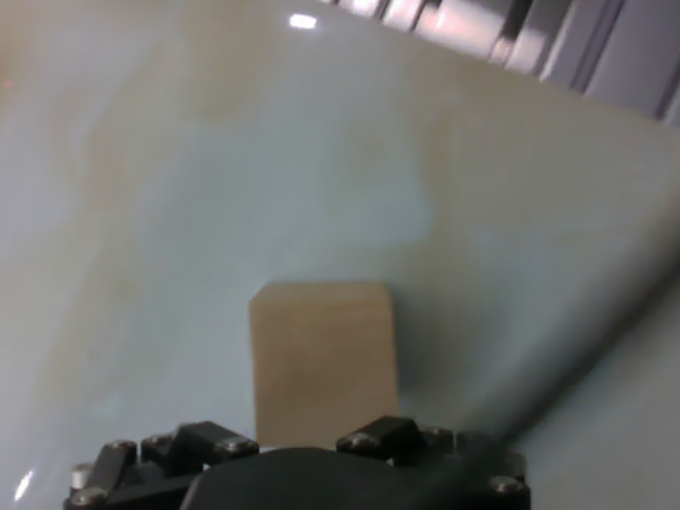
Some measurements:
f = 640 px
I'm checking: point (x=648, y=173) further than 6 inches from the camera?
yep
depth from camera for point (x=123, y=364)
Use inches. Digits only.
12.4
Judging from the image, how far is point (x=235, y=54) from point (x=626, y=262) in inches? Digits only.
8.5
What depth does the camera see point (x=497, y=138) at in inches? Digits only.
12.5
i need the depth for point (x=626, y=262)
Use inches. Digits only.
12.7
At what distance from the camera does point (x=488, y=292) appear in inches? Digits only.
12.6
